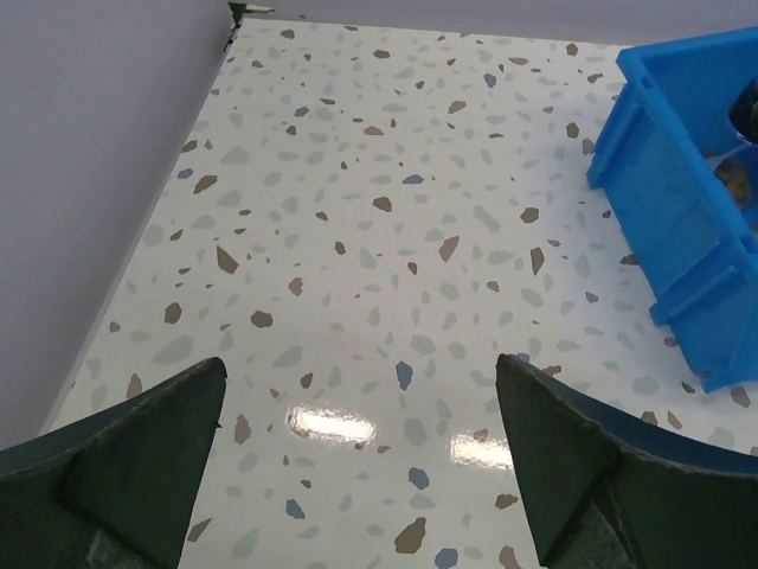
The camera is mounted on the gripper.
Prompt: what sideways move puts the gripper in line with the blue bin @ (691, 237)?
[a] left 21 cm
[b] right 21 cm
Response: b

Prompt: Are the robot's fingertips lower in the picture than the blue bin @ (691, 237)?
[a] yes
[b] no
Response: a

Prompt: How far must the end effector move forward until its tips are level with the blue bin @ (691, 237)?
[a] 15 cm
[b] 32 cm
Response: a

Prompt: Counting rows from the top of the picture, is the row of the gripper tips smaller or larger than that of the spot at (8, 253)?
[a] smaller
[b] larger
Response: b

